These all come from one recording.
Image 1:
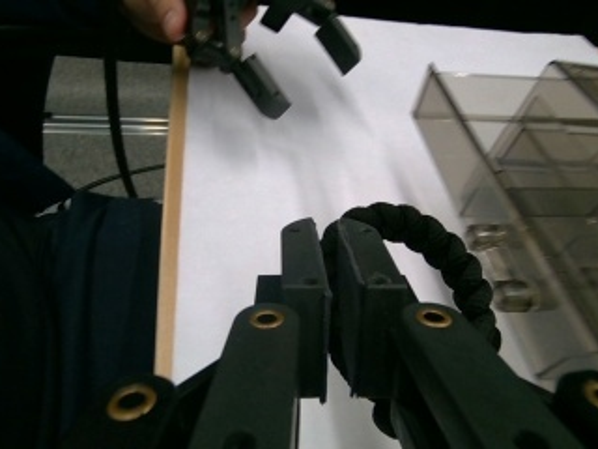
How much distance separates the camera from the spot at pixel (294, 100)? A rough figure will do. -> 0.34 m
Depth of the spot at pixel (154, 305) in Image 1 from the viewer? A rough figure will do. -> 0.27 m
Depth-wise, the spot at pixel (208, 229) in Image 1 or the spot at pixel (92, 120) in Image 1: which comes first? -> the spot at pixel (208, 229) in Image 1
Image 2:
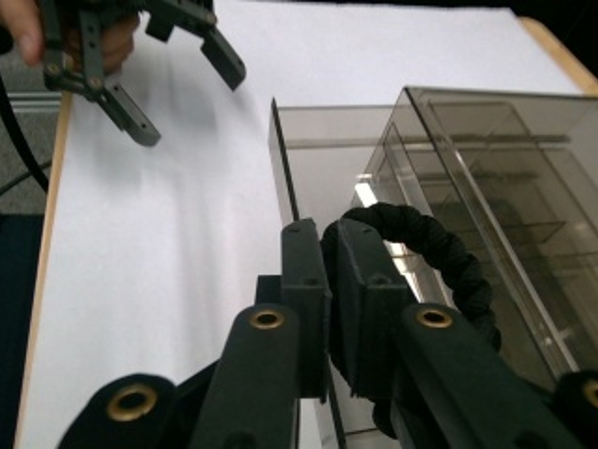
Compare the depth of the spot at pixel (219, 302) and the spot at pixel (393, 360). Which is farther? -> the spot at pixel (219, 302)
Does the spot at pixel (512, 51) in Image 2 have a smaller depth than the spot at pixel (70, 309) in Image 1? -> no
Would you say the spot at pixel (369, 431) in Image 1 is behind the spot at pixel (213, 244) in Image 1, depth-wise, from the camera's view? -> no
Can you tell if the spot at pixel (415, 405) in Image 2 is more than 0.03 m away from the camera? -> yes
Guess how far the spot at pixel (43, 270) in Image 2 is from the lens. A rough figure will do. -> 0.23 m
